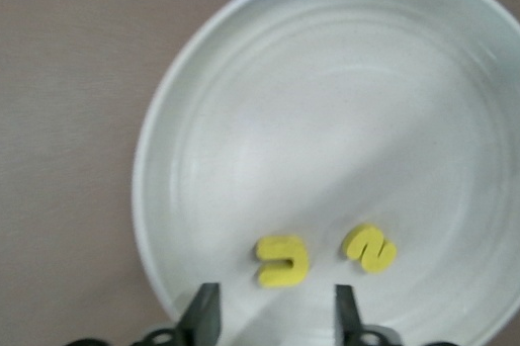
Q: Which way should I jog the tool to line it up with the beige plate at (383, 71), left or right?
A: Looks like right.
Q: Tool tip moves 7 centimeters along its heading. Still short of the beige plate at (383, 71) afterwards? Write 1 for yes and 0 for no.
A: 0
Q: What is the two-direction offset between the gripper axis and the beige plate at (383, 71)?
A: Move the gripper 4.7 centimeters right and 10.0 centimeters up.
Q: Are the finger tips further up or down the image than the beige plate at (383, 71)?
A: In the image, the finger tips appear further down.
